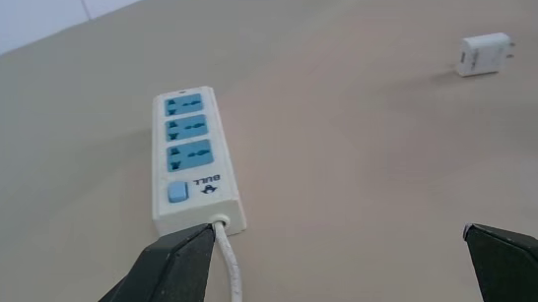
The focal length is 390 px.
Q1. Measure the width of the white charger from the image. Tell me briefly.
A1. The width of the white charger is 5.3 centimeters.

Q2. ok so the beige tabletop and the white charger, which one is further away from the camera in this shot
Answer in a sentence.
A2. Looking at the beige tabletop and the white charger, the one further back is the white charger.

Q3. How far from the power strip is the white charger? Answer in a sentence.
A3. The power strip lies at a distance from the white charger of about 33.1 centimeters.

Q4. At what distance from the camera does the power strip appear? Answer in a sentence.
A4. The z-distance from the camera to the power strip is 27.4 centimeters.

